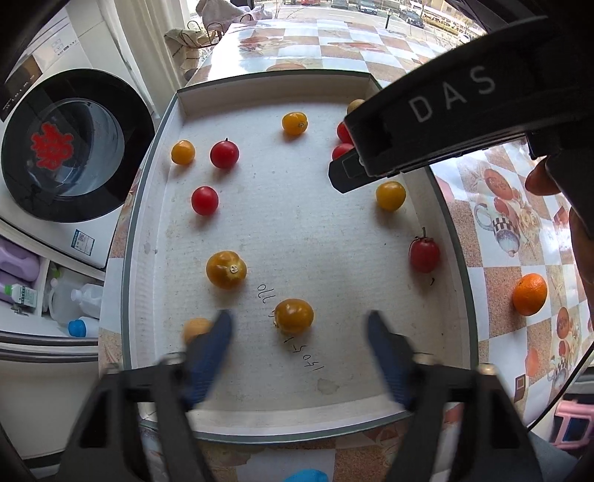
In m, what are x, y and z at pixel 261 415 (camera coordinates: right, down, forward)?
(-0.023, 0.099, 0.113)

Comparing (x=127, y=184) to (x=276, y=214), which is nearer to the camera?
(x=276, y=214)

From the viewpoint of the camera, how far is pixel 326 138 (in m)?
0.182

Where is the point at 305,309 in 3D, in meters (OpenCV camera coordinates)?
(0.003, 0.030, 0.121)

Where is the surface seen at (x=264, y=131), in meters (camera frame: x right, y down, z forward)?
(-0.032, -0.111, 0.184)

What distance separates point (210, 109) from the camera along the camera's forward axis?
197mm

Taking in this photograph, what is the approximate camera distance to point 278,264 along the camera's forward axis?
0.145 meters

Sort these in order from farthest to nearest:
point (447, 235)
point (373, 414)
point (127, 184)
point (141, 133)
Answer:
point (127, 184) > point (141, 133) > point (447, 235) > point (373, 414)

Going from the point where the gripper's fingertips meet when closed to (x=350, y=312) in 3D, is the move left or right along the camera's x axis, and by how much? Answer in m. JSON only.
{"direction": "right", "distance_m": 0.032}

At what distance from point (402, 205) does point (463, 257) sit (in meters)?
0.065

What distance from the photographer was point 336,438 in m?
0.109

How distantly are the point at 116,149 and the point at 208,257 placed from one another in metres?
0.581

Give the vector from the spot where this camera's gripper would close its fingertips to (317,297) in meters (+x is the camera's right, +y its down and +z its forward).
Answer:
(0.012, -0.008, 0.008)

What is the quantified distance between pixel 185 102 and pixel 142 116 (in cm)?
32.6

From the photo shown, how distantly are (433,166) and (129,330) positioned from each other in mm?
274

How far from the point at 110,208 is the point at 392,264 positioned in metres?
0.759

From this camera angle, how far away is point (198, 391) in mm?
66

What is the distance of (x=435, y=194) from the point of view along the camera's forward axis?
0.438 feet

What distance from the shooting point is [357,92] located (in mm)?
200

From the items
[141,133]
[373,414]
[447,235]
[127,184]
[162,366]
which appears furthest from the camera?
[127,184]

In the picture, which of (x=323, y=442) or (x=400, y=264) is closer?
(x=323, y=442)

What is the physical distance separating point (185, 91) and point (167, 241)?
16.1 cm

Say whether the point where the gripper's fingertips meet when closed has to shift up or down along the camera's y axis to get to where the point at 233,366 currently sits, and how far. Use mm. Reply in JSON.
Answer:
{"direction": "down", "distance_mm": 35}

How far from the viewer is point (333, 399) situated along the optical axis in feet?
0.392

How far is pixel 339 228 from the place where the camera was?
154 mm

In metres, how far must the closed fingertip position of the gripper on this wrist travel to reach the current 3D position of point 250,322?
0.031
